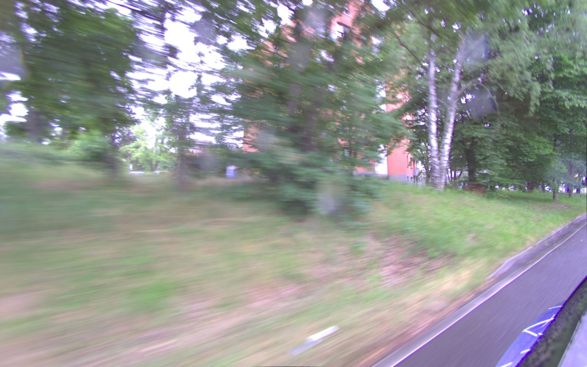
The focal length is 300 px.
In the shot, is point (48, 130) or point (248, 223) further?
point (48, 130)

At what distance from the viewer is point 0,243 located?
12.1 ft

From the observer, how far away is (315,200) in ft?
19.6

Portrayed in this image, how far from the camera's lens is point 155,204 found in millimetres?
5705

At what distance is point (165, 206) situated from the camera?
544 centimetres

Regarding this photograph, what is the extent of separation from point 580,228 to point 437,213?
17.5ft

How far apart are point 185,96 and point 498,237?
7.04 meters

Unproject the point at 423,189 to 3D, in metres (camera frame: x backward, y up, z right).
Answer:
(-12.33, -0.38, 5.43)

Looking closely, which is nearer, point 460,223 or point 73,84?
point 73,84

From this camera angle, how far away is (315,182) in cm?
652

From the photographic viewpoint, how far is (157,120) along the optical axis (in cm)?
4494

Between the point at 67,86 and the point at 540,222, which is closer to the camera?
the point at 67,86

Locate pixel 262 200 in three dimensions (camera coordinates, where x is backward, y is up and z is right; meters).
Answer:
(-6.84, -0.45, -0.62)

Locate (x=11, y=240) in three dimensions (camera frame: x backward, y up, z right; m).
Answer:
(-3.76, -0.72, -3.44)

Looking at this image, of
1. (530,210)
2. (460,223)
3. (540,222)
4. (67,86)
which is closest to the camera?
(67,86)

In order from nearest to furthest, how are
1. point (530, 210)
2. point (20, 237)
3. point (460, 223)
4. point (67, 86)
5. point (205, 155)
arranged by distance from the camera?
point (20, 237) < point (67, 86) < point (205, 155) < point (460, 223) < point (530, 210)

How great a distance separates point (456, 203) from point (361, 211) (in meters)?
6.69

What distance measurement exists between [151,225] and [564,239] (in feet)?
33.8

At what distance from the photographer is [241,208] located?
627 centimetres

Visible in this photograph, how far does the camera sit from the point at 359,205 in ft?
21.7

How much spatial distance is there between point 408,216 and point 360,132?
7.81 feet

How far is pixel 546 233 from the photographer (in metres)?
8.22

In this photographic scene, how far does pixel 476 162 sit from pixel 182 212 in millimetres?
16607
